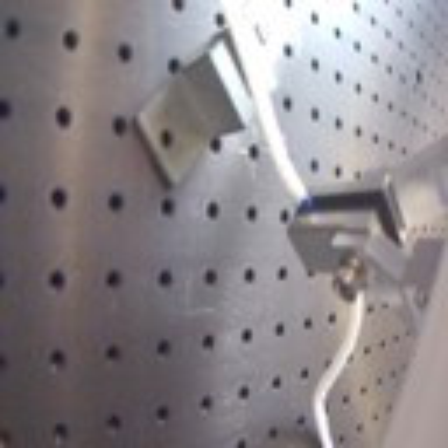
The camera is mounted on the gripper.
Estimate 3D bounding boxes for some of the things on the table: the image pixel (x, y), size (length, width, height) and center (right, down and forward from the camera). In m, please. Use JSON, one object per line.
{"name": "metal angle bracket", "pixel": [208, 99], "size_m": [0.050, 0.031, 0.029], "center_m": [-0.010, -0.039, 0.159]}

